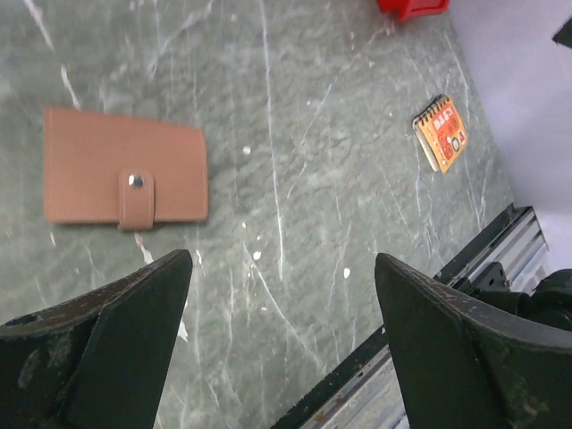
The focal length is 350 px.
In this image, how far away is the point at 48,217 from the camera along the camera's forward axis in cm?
21.1

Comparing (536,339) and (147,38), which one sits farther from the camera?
(147,38)

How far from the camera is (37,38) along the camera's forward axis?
0.778 feet

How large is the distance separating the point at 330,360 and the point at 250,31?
0.33m

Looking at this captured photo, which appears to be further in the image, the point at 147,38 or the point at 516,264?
the point at 516,264

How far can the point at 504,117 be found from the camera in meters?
0.62

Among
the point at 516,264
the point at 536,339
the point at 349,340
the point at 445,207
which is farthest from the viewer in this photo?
the point at 516,264

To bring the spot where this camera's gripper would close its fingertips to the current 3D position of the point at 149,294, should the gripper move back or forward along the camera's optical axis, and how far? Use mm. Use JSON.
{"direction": "back", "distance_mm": 41}

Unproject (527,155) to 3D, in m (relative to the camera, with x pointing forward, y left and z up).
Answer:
(0.615, -0.431, 0.108)

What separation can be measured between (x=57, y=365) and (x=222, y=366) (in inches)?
8.97

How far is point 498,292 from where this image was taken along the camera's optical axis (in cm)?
44.8

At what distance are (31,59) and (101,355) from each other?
242 millimetres

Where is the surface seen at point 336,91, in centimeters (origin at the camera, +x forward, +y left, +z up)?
(39.5, -5.8, 14.1)

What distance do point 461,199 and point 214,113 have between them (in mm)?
386

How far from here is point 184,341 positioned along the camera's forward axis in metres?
0.26

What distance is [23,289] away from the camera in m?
0.21

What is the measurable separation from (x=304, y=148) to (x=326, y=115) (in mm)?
55

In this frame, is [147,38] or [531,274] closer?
[147,38]

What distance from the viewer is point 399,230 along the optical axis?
42.0cm

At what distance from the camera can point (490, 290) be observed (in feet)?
1.61

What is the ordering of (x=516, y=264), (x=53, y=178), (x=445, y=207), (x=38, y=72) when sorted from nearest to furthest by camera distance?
(x=53, y=178) < (x=38, y=72) < (x=445, y=207) < (x=516, y=264)

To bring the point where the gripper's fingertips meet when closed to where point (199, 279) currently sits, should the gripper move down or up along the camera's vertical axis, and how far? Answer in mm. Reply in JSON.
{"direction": "down", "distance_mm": 30}

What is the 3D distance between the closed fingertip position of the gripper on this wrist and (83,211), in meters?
0.15

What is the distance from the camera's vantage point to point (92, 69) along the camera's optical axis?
0.25m

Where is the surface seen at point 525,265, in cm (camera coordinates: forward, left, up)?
(58.8, -40.7, -8.3)

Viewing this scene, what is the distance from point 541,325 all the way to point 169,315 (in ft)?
0.36

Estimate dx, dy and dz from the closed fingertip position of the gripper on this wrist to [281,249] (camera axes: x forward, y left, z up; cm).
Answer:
(17.3, 0.5, -1.2)
